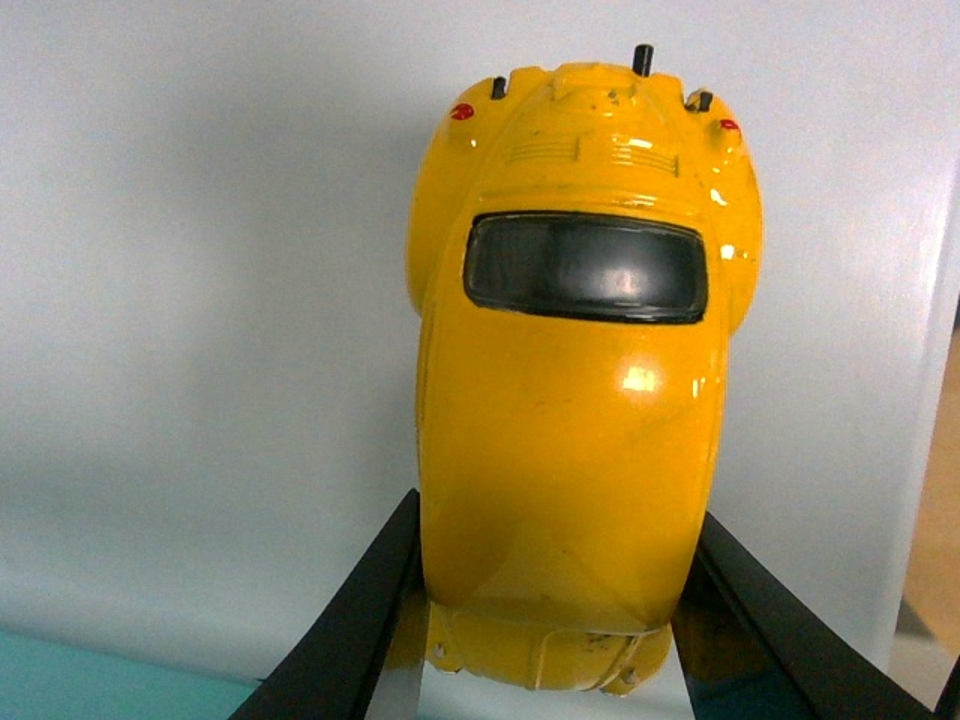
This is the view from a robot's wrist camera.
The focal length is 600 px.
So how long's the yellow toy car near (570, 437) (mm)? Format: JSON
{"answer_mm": 89}
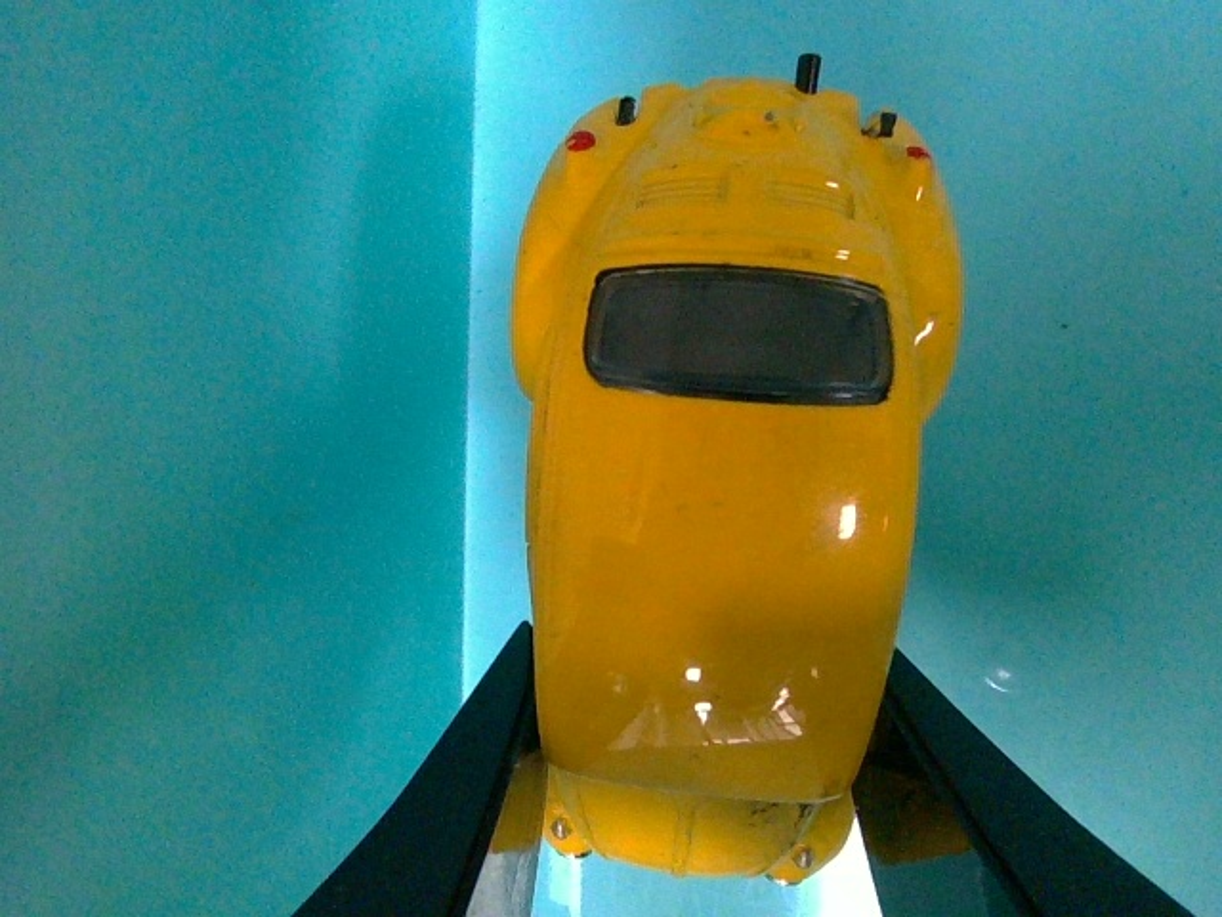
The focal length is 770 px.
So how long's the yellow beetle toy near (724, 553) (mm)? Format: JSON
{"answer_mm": 88}
